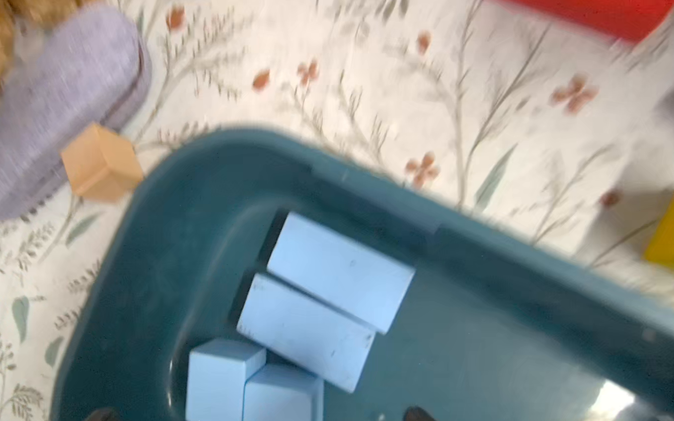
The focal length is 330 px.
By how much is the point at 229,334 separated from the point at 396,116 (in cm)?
13.0

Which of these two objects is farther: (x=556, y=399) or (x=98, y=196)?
(x=98, y=196)

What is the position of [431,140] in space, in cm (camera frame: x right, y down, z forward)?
(4.0, -2.8, 16.3)

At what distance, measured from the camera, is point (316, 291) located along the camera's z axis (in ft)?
0.49

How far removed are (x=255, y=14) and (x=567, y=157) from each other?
0.518 ft

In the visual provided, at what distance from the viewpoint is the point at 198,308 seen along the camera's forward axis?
0.17 m

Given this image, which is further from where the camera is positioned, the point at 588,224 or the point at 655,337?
the point at 588,224

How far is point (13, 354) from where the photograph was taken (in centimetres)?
18.4

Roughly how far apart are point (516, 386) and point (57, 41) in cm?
27.0

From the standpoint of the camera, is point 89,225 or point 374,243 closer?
point 374,243

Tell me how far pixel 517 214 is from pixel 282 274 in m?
0.10

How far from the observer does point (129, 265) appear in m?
0.12

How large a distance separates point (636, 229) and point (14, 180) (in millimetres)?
291

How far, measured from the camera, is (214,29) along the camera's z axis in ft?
0.61

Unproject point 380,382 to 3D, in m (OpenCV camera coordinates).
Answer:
(0.018, 0.073, 0.152)

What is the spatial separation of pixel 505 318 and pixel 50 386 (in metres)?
0.26

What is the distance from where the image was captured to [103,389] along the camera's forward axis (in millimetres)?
127

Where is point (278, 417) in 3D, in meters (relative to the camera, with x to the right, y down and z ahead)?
(-0.024, 0.078, 0.126)

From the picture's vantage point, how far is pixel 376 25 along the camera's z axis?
17.3 cm

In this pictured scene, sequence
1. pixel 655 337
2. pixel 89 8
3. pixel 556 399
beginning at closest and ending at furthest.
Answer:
pixel 655 337
pixel 556 399
pixel 89 8

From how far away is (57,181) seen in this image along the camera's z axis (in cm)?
18.1

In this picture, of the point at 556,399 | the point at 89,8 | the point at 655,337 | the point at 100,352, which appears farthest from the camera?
the point at 89,8

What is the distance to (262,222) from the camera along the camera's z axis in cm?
17.0
